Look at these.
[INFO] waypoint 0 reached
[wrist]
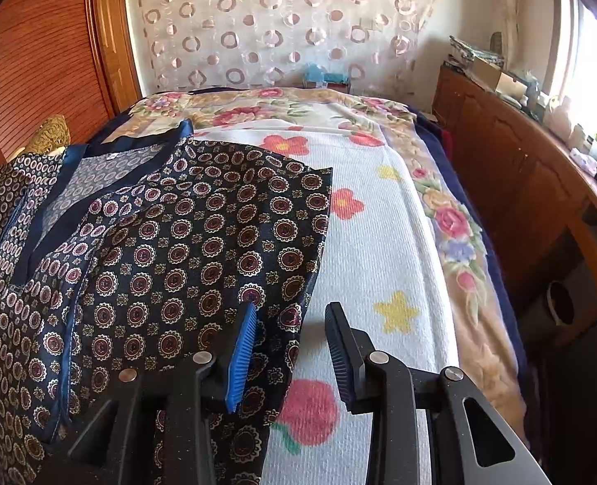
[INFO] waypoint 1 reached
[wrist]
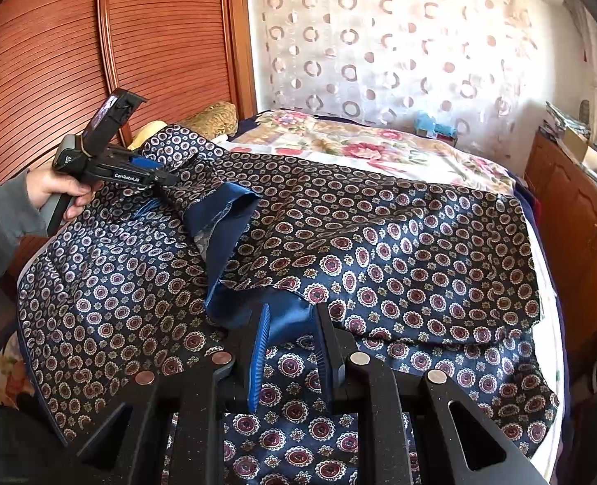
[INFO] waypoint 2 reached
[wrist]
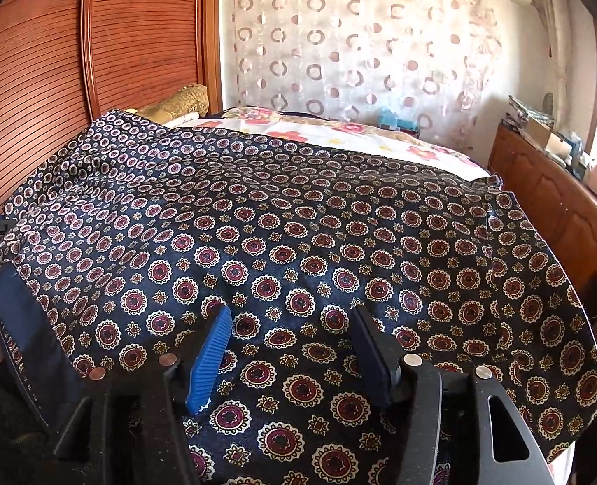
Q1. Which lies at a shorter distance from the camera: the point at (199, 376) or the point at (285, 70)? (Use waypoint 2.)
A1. the point at (199, 376)

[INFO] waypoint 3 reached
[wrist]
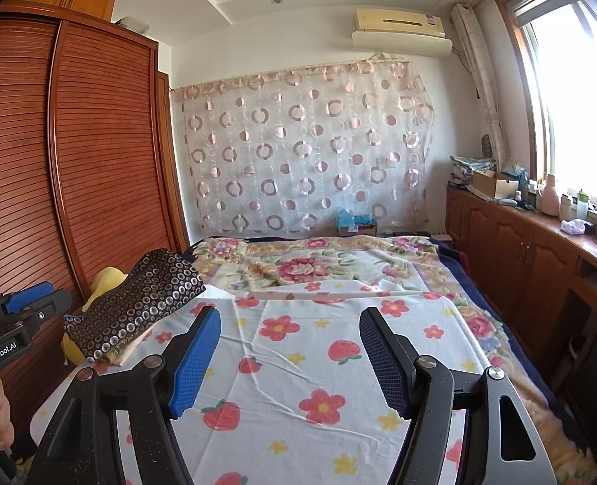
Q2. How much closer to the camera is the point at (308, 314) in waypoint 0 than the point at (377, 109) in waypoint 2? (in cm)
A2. 175.1 centimeters

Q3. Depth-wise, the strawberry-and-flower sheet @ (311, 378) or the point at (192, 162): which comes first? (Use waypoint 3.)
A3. the strawberry-and-flower sheet @ (311, 378)

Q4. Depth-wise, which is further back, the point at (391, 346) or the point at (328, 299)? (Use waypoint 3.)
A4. the point at (328, 299)

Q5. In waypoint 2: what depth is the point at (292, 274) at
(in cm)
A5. 13.5 centimeters

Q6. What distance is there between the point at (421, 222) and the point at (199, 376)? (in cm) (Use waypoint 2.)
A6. 15.9 centimeters

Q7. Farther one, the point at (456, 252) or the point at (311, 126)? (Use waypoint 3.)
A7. the point at (311, 126)

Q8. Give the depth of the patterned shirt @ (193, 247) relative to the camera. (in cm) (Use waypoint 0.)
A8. 15.7 centimeters

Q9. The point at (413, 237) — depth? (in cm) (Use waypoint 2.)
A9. 15.7 centimeters

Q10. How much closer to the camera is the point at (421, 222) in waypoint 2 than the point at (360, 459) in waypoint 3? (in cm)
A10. 3.7 centimeters

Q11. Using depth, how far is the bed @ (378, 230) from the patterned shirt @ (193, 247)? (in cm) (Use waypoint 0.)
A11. 12.3 centimeters

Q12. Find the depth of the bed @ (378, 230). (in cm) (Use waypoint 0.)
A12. 16.8 centimeters

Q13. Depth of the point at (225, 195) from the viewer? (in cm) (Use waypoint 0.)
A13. 18.5 centimeters

